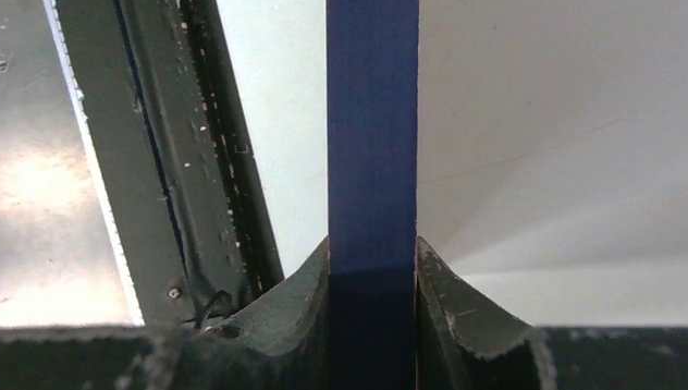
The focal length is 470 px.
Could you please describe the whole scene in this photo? A long, flat, dark blue piece runs vertically through the middle of the view, between the dark jaws of a gripper at the bottom. Behind it is a pale, smooth surface with a faint line and soft shadows. On the left there is a worn black strip with chipped edges, next to a shiny grey surface reflecting light.
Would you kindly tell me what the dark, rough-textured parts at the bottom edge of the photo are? The jaws of a gripper
please estimate depth for the surface at (662, 248)
Report lengths in meters. about 0.412 m
Depth of the surface at (428, 14) minus depth of the blue rail at (372, 90)? Report lengths in meters. about 0.314 m
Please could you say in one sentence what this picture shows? It is a close-up from a gripper's camera of a flat, dark blue strip between the gripper's jaws, over a pale surface with a scuffed black edge to the left.
For the log: distance between the surface at (232, 147) and the surface at (87, 258)? Report lengths in meters. about 0.186 m
